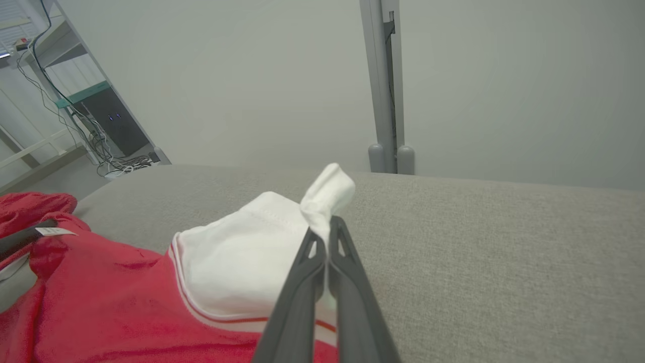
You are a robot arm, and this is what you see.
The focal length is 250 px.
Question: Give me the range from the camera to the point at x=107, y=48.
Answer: Roughly 78.0 centimeters.

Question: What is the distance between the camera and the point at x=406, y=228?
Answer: Close to 22.1 centimeters.

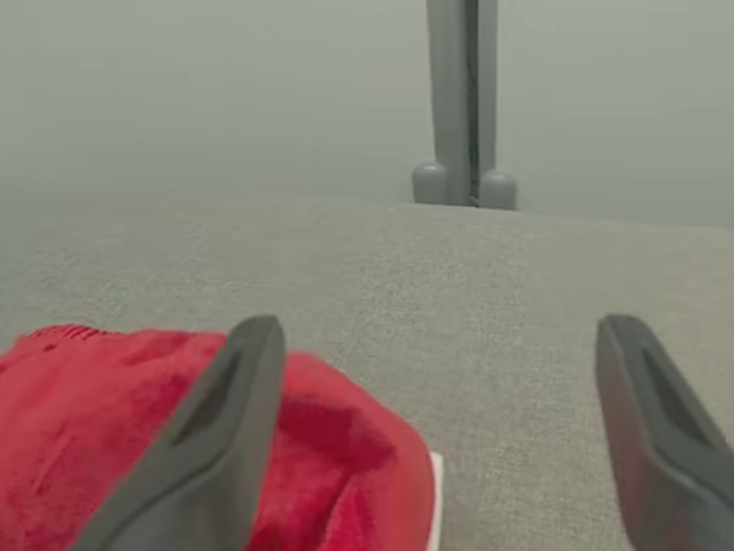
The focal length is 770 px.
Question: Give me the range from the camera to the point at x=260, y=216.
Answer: Roughly 49.3 centimeters.

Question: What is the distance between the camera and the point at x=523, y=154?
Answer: Close to 77.1 centimeters.

